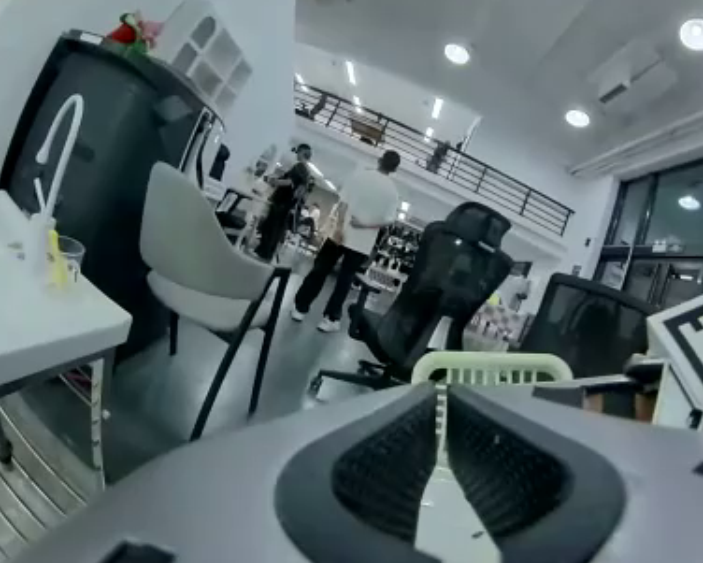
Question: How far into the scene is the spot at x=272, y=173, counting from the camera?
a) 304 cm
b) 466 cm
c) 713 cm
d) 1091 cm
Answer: b) 466 cm

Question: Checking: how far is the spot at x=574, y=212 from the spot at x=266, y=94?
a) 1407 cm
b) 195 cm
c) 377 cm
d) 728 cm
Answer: d) 728 cm

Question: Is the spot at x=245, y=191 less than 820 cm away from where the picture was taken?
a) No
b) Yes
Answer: b) Yes

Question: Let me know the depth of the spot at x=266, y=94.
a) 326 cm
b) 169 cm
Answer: a) 326 cm

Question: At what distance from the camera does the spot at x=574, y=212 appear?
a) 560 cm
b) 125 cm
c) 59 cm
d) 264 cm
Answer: a) 560 cm

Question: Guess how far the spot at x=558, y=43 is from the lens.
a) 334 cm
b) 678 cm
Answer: a) 334 cm

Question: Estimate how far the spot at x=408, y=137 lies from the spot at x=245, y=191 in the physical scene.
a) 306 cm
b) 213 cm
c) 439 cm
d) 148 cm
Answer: c) 439 cm

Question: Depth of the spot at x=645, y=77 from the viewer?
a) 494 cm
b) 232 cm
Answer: b) 232 cm

